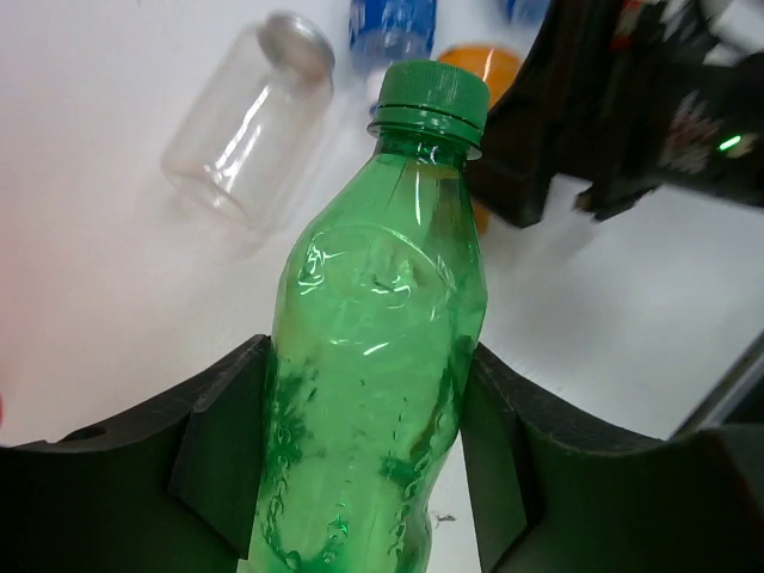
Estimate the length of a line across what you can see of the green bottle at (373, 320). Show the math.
Real size ≈ 5.3 cm
Endpoints: (276, 306), (478, 336)
Apparent size = √((478 − 276)² + (336 − 306)²) = 204 px
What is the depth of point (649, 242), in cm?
35.8
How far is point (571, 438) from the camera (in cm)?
6.9
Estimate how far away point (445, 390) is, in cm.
11.5
